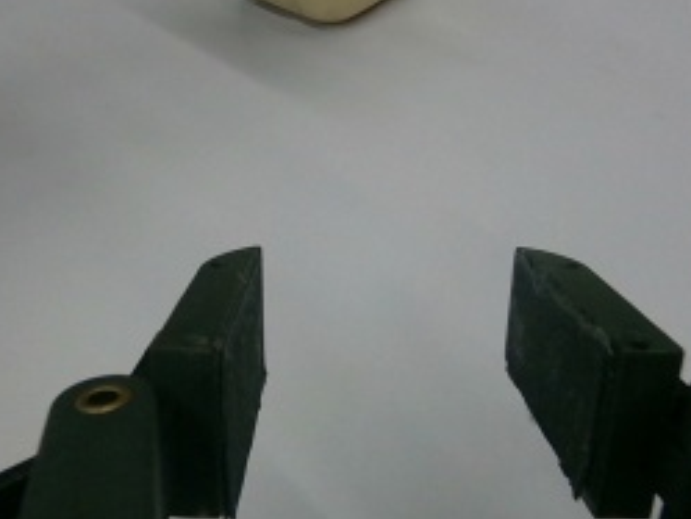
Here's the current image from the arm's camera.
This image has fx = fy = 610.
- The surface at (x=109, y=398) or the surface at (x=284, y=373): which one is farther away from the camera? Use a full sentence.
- Between the surface at (x=109, y=398) and the surface at (x=284, y=373), the more distant from the lens is the surface at (x=284, y=373).
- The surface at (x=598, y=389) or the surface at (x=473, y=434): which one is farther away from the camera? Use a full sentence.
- Between the surface at (x=598, y=389) and the surface at (x=473, y=434), the more distant from the lens is the surface at (x=473, y=434).
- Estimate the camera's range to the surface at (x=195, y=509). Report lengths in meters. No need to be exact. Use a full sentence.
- By my estimate, the surface at (x=195, y=509) is 0.07 metres from the camera.
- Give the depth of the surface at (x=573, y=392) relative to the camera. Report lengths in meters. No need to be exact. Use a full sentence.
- Measured from the camera, the surface at (x=573, y=392) is 0.08 metres away.
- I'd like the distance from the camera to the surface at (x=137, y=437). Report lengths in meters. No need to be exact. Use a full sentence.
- From the lens, the surface at (x=137, y=437) is about 0.06 metres away.
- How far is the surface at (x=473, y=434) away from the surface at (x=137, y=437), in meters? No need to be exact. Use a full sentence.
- The vector from the surface at (x=473, y=434) to the surface at (x=137, y=437) has a length of 0.12 metres.
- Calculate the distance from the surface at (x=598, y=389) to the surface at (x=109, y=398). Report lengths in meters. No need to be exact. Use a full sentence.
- The distance of the surface at (x=598, y=389) from the surface at (x=109, y=398) is about 0.06 metres.
